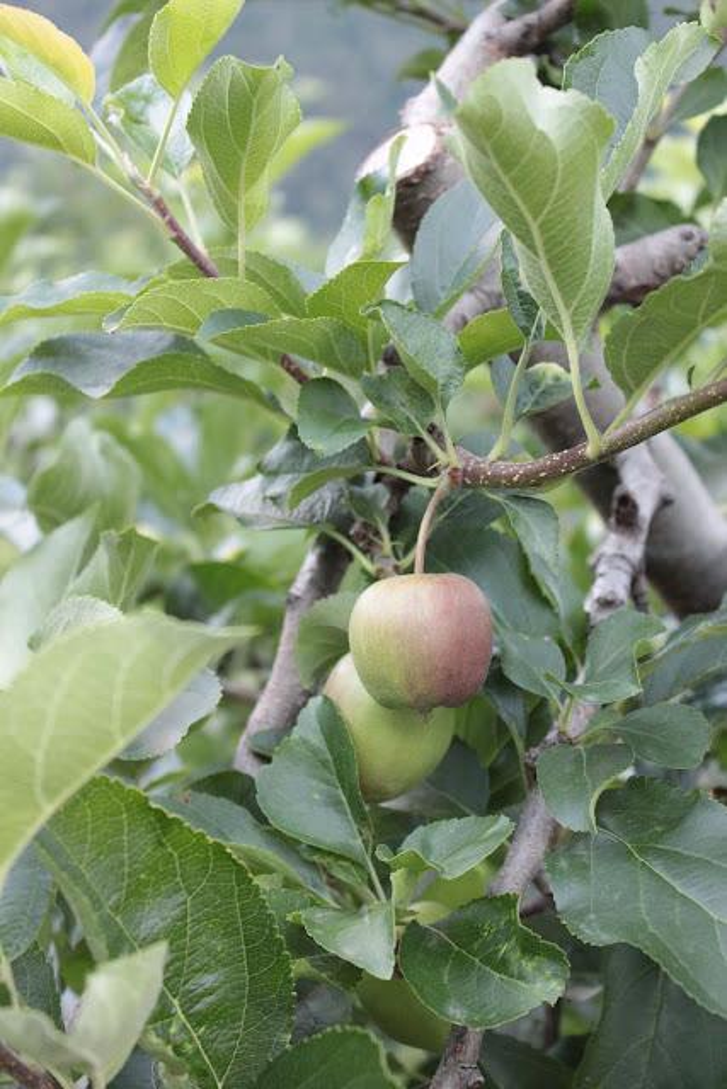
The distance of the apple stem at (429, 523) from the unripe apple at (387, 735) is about 8.8 cm.
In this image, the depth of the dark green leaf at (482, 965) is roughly 74.8 cm.
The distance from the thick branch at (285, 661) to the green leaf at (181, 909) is 25.3 cm.
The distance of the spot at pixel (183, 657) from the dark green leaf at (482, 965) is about 21.4 cm.
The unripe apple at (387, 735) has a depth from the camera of 83.4 cm.
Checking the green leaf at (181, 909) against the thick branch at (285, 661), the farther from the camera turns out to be the thick branch.
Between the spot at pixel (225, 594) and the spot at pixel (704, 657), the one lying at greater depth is the spot at pixel (225, 594).
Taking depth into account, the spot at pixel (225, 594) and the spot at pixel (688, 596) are 27.8 cm apart.
